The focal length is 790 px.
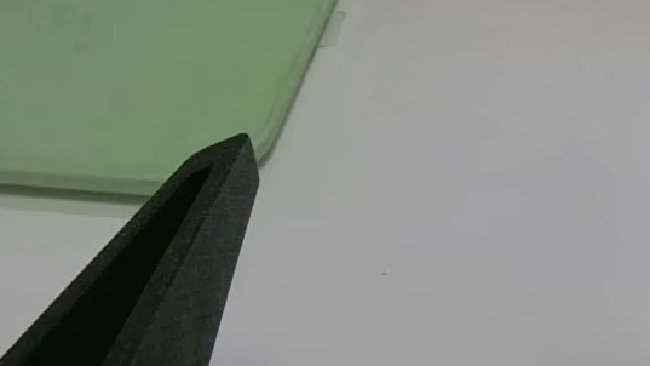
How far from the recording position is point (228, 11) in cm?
36.8

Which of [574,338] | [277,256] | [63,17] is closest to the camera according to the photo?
[574,338]

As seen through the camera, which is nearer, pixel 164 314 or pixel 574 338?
pixel 164 314

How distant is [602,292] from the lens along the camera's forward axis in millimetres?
226

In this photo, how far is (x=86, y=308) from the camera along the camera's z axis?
91mm

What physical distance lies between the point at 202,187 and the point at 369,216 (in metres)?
0.155

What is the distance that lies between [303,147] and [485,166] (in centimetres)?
6.7

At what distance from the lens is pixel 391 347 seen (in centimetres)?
22.1

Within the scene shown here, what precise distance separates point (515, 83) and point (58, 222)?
0.174 metres

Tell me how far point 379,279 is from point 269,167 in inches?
2.59

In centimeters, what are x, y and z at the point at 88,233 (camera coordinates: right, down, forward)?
(-7.2, 1.6, 26.8)

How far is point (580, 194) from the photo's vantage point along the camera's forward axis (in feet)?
0.851

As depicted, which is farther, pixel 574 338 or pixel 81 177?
pixel 81 177

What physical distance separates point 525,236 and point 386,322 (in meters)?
0.056

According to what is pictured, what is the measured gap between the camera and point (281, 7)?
367mm

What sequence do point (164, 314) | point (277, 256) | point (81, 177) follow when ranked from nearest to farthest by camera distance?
point (164, 314), point (277, 256), point (81, 177)

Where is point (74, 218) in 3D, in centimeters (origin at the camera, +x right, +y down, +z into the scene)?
(-7.8, 1.2, 27.3)

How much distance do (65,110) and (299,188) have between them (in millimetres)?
102

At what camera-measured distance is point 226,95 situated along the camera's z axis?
12.54 inches

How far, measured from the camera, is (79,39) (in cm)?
35.7

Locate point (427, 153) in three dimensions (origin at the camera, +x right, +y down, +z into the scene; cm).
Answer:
(3.8, -1.1, 28.4)

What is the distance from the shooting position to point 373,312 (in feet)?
0.757

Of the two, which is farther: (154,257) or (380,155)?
(380,155)
